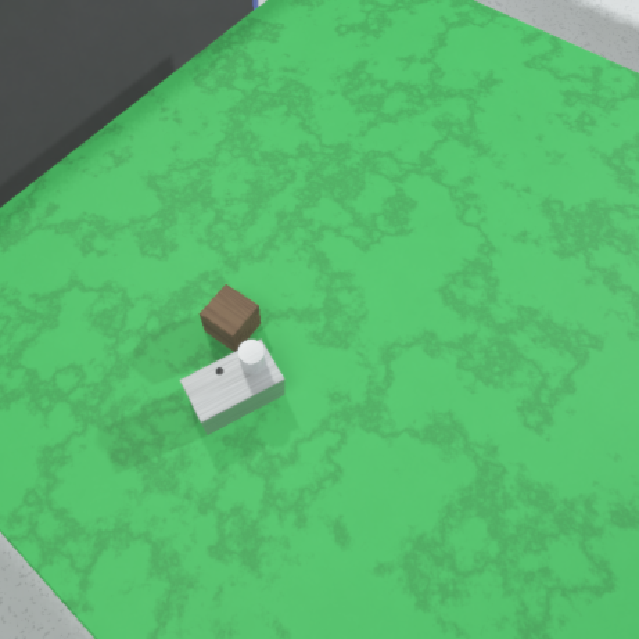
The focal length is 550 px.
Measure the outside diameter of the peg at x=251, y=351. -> 2 cm
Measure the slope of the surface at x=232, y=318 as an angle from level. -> 0°
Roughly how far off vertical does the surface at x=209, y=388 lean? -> 90°
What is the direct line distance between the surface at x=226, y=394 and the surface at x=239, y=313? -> 7 cm
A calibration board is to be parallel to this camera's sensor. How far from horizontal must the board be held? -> 27°
